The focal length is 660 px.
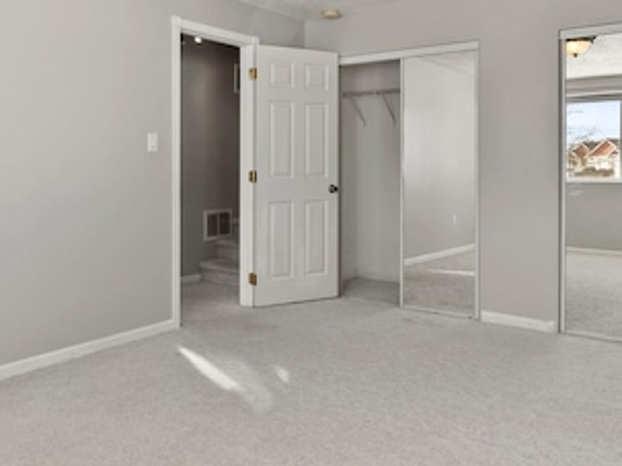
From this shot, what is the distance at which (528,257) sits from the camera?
4.73 m

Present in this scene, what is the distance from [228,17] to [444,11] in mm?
1627

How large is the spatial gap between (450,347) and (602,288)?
46.2 inches

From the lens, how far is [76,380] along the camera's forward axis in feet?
11.2

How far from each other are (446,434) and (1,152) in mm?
2566

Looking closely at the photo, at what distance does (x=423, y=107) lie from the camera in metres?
5.35

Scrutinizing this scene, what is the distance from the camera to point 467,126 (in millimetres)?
5376

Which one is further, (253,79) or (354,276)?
(354,276)

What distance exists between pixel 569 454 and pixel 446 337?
1.73m

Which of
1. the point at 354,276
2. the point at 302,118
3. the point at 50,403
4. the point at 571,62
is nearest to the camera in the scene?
the point at 50,403

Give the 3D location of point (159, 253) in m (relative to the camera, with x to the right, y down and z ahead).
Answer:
(-1.02, 0.13, 4.36)

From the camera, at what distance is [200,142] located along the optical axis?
6433mm

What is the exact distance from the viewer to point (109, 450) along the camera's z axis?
8.63 feet

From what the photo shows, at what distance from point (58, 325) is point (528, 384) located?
101 inches

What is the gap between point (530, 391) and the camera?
3462 mm

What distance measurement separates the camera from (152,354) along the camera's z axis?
12.8 ft

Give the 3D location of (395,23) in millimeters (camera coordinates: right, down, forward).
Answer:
(661, -1672, 5144)

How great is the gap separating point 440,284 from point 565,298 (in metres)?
1.13

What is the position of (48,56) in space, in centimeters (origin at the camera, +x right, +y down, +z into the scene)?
(-148, -100, 353)

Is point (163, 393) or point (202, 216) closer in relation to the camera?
point (163, 393)

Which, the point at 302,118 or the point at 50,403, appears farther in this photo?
the point at 302,118

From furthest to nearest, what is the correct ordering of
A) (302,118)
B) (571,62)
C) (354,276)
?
(354,276)
(302,118)
(571,62)

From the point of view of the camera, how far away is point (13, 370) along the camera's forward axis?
11.4ft
